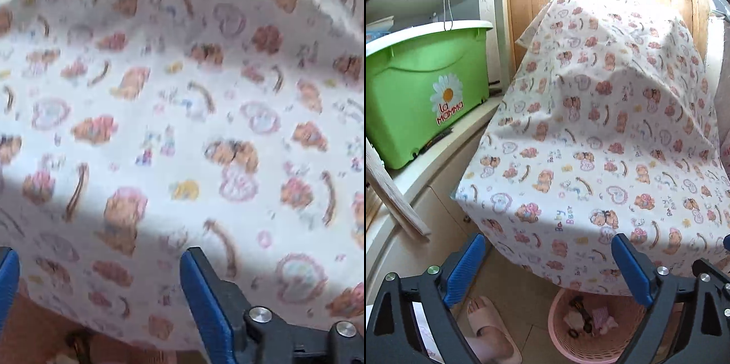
Input: Would the surface at 326,276 be farther from the viewpoint than the surface at 78,98? True or false?
Output: false
Input: Would the surface at 113,150 be farther from the viewpoint than the surface at 88,346? True or false?
Output: false
Input: How distant is the surface at 129,282 from the surface at 58,179?
Output: roughly 8.8 centimeters
Input: From this vantage point, how far off is the surface at 129,282?
Output: roughly 21.2 centimeters
Input: How far away from the viewer does the surface at 58,179 sit?
Output: roughly 18.4 centimeters
